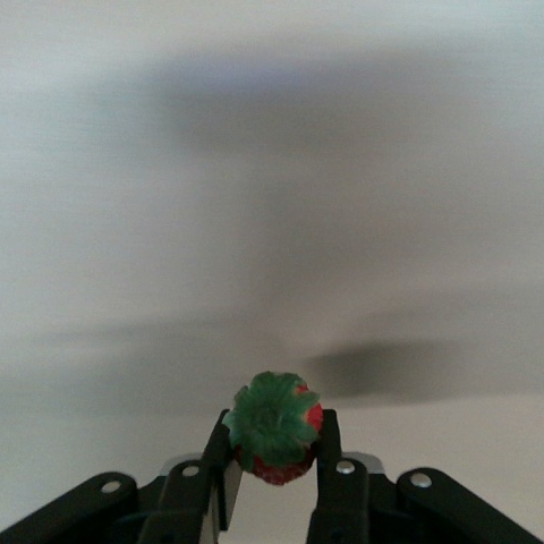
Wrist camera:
Hey, how wide's the strawberry at <273, 422>? Round it.
Roughly 1 inch
Estimate the camera's range to the strawberry at <273, 422>. Round it.
Roughly 5 inches
